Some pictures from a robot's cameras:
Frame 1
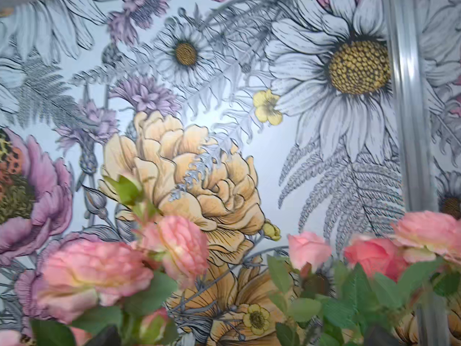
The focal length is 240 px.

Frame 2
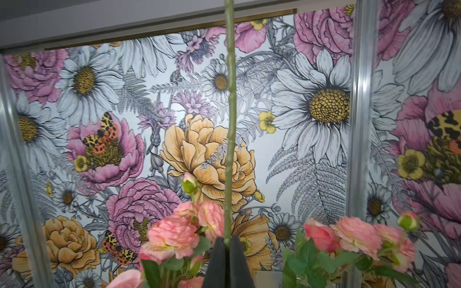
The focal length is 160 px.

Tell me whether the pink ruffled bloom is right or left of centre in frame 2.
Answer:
Left.
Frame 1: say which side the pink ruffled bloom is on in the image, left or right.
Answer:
Right.
